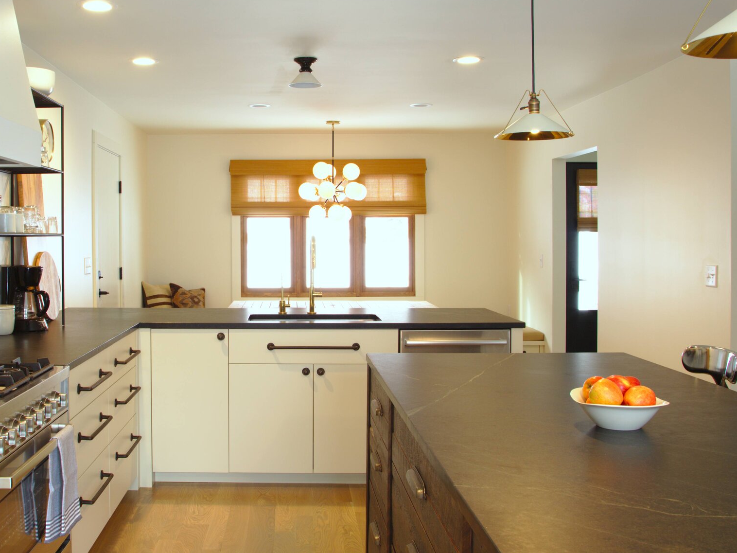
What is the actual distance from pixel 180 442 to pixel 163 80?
94.6 inches

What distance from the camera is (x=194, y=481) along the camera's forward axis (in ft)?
12.0

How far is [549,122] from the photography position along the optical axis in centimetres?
240

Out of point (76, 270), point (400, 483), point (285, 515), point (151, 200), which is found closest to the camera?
point (400, 483)

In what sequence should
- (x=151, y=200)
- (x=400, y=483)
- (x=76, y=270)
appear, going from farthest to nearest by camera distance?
(x=151, y=200) → (x=76, y=270) → (x=400, y=483)

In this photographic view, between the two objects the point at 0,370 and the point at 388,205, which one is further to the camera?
the point at 388,205

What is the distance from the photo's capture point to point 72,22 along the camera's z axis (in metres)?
3.06

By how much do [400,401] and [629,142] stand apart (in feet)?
12.2

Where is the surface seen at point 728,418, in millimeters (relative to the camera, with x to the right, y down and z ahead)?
(897, 355, 1874)

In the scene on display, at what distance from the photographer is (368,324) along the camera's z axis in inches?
139

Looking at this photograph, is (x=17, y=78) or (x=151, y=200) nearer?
(x=17, y=78)

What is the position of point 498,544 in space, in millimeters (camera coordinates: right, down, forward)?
(184, 390, 1042)

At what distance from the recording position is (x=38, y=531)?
1937 millimetres

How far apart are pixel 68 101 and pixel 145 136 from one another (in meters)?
2.61

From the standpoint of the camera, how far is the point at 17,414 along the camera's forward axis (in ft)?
5.86

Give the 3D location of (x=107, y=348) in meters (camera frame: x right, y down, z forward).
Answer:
(-1.12, 0.31, 2.80)

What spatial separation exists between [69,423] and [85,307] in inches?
93.3

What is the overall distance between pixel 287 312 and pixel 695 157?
2.56 m

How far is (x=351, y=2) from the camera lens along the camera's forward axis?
9.73 ft

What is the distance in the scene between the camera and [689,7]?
10.7ft

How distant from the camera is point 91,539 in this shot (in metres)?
2.60

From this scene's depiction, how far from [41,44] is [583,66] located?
129 inches
